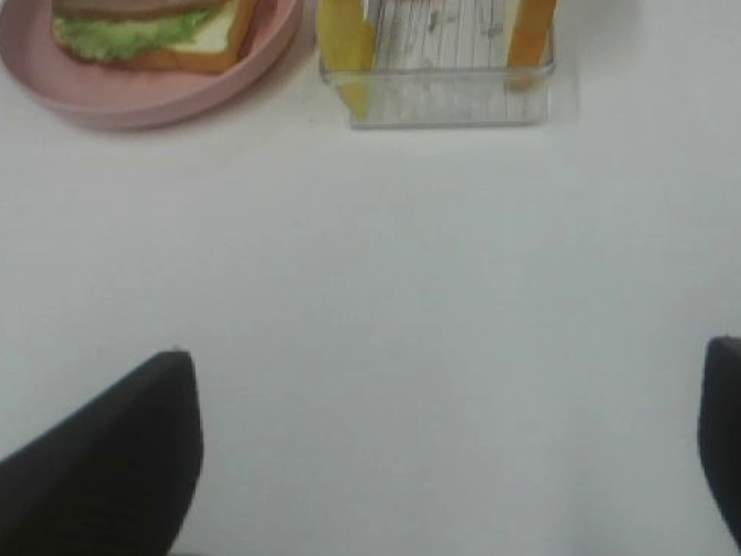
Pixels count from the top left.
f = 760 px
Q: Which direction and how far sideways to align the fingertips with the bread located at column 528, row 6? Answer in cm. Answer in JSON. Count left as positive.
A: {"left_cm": -5.2}
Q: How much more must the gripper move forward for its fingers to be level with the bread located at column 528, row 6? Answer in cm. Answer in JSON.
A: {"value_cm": 31.0}
